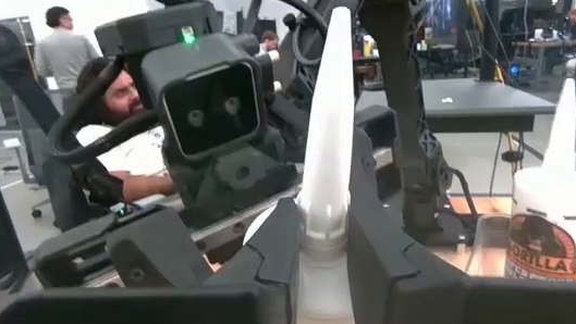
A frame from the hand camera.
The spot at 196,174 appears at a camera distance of 6.7 inches.
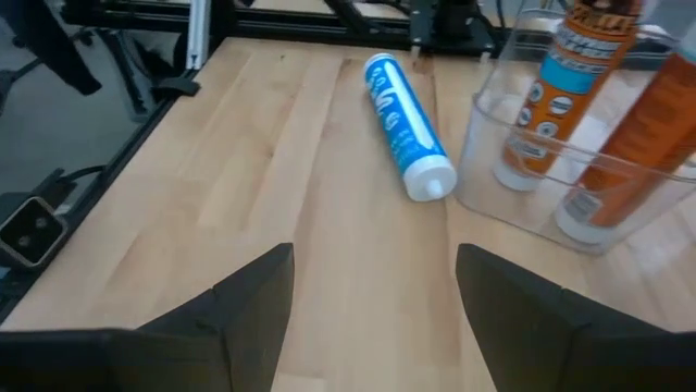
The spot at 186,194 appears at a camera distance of 13.6 inches.
